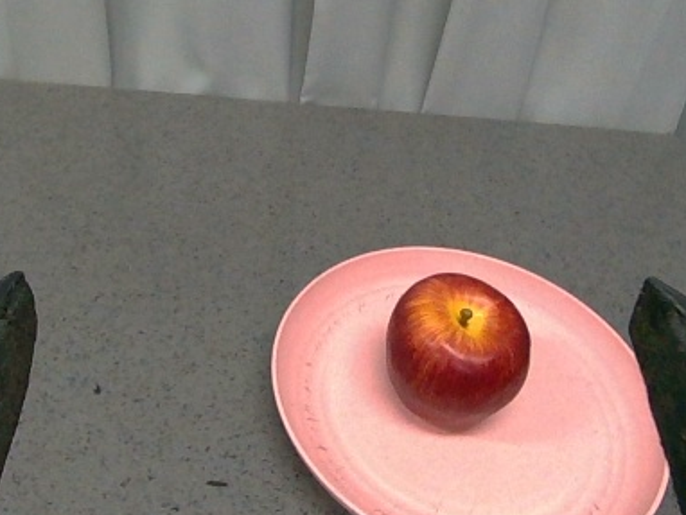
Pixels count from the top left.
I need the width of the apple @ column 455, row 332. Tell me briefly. Maybe 77 mm.
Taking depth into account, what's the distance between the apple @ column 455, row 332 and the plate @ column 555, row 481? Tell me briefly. roughly 100 mm
